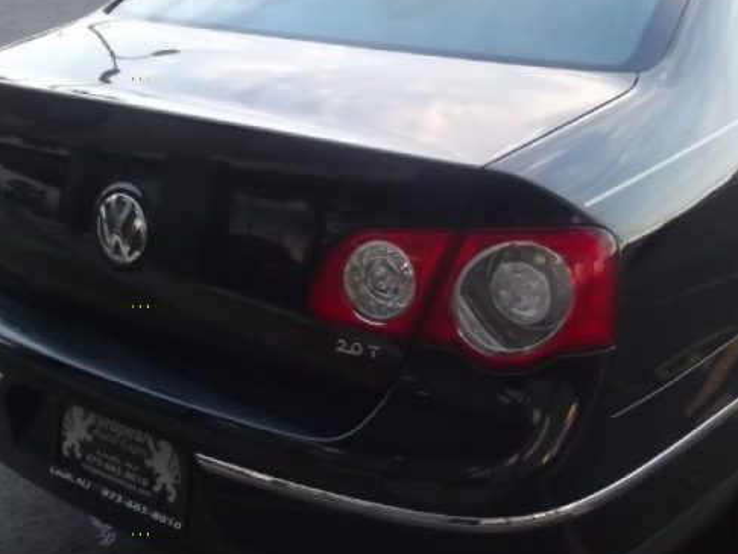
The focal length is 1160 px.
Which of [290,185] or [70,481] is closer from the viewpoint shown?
[290,185]

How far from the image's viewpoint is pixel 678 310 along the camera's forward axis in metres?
2.05

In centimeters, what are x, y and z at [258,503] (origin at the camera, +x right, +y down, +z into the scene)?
(-19, 40, 206)

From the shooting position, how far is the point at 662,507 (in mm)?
2128

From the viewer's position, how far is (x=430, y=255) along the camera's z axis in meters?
1.89

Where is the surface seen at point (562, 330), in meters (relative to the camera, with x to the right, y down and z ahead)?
(0.31, 0.09, 1.87)

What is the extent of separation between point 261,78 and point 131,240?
0.43 meters

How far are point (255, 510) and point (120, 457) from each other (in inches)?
13.6

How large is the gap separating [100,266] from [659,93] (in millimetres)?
1145

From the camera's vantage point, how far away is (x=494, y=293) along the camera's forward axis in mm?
1879

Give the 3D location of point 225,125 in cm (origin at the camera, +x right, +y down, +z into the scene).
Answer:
(-26, -27, 208)

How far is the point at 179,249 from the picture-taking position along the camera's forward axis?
7.02 ft

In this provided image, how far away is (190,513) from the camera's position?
2175 millimetres

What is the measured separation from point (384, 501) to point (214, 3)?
1563 millimetres

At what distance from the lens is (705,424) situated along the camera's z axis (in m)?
2.19

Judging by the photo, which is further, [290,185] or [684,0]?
[684,0]

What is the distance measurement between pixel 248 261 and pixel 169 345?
261 millimetres

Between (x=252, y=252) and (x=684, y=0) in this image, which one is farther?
(x=684, y=0)

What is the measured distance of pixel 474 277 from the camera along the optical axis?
73.8 inches

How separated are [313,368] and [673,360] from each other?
64cm

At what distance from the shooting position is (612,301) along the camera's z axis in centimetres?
190
